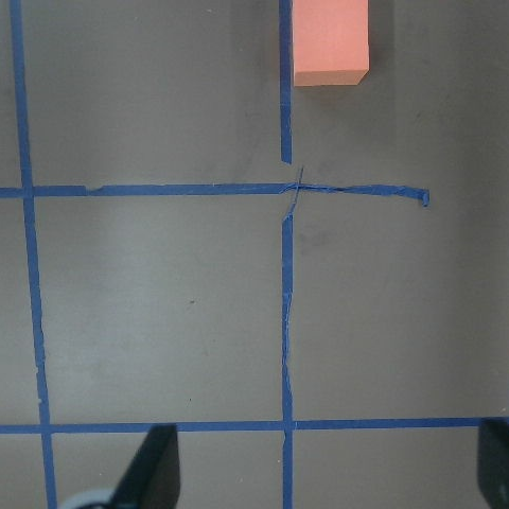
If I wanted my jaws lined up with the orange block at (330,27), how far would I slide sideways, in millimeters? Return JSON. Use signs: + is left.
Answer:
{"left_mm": -19}
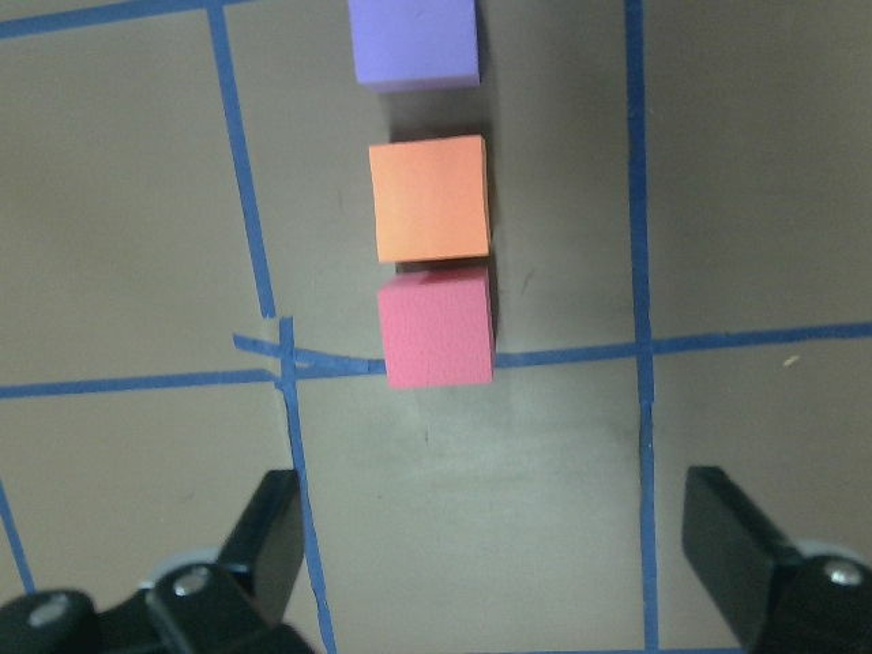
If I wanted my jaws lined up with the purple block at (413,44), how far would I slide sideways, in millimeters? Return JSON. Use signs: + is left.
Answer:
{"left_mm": 32}
